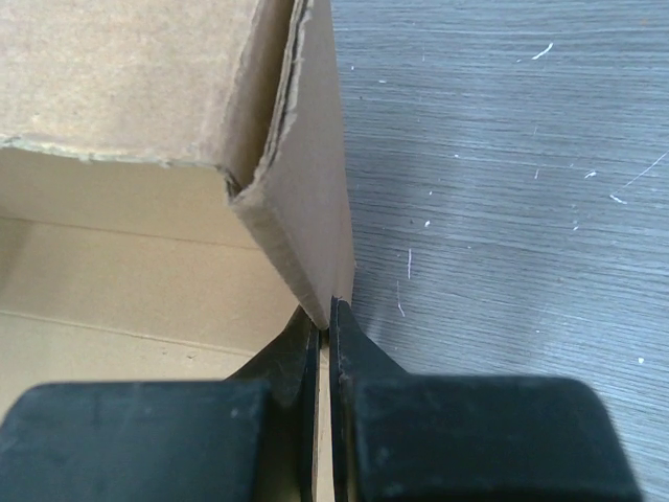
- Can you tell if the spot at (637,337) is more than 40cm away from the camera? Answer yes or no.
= no
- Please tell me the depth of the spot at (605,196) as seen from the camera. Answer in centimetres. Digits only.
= 20.8
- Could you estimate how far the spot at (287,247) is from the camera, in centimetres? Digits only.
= 7.6
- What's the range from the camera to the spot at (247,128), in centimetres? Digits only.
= 6.3
